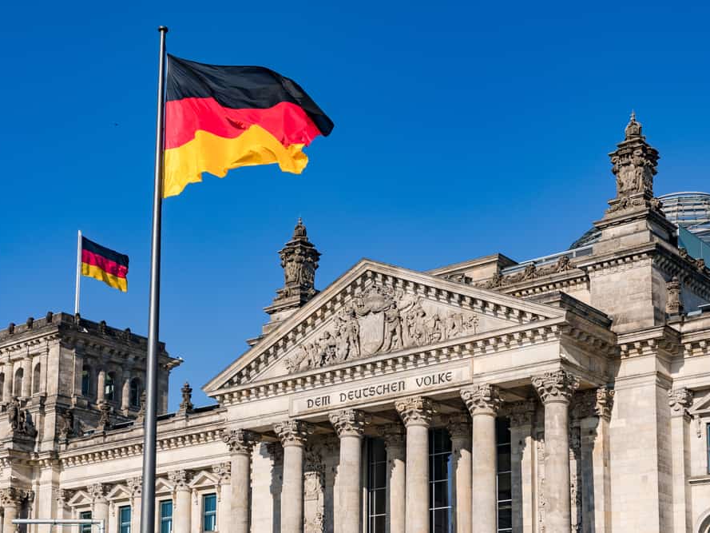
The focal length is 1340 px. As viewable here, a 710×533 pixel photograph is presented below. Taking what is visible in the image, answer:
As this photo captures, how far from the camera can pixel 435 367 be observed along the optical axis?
49.8m

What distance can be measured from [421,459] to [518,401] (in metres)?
4.32

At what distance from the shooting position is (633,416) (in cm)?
4795

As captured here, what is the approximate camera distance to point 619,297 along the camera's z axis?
163ft

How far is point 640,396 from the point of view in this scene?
47952 mm

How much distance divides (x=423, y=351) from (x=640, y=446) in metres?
8.52

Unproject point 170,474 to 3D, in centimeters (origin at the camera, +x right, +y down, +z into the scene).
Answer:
(-894, 1006, 6496)

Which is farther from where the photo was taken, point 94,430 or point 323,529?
point 94,430

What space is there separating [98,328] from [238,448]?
23101 mm

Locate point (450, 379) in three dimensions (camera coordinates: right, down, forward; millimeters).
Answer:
(3488, 4162, 49266)

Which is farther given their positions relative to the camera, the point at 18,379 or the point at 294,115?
the point at 18,379

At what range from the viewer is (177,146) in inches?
1217

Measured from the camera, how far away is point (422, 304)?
5086cm

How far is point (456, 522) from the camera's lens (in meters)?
51.2

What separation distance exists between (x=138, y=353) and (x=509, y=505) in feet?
110

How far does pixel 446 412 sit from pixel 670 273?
10.0 m

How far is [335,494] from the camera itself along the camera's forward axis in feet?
181

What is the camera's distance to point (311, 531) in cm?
5618

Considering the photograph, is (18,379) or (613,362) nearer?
(613,362)

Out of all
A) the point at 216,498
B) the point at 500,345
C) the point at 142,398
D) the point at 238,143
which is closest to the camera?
the point at 238,143

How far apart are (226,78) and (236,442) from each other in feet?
88.9

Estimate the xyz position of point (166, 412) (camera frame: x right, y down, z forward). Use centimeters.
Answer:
(-1091, 846, 7764)

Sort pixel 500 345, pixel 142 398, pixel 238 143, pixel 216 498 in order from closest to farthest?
1. pixel 238 143
2. pixel 500 345
3. pixel 216 498
4. pixel 142 398
